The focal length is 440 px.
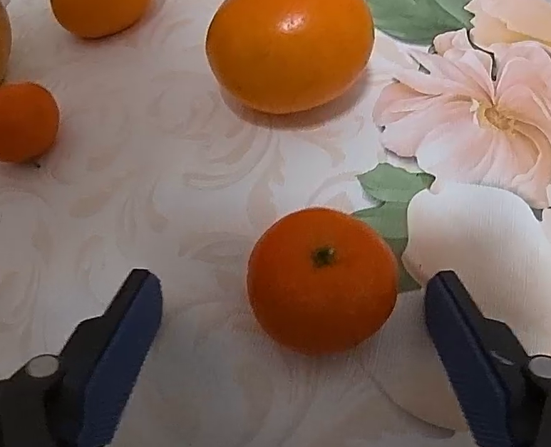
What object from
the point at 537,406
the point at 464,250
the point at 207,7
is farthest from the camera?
the point at 207,7

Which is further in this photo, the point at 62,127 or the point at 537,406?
the point at 62,127

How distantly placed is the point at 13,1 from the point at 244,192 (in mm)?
242

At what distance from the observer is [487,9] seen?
17.6cm

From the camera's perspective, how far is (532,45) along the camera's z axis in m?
0.164

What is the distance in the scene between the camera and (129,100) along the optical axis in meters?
0.172

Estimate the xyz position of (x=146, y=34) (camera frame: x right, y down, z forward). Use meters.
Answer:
(-0.065, -0.092, 0.196)

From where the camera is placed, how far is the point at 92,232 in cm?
14.1

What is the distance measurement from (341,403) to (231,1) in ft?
0.428

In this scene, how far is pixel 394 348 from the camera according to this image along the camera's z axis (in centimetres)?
11.3

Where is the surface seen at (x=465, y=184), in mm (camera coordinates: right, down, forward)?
(63, -12, 135)

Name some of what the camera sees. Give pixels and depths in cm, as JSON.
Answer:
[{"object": "small orange", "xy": [323, 280], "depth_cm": 9.7}, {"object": "smaller mandarin", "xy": [16, 122], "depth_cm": 14.0}]

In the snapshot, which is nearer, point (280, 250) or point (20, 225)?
point (280, 250)

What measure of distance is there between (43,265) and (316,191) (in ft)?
0.320

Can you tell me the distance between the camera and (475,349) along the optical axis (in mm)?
81

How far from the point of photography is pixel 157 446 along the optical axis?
0.345ft

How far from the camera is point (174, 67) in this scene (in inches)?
7.10

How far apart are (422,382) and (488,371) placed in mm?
35
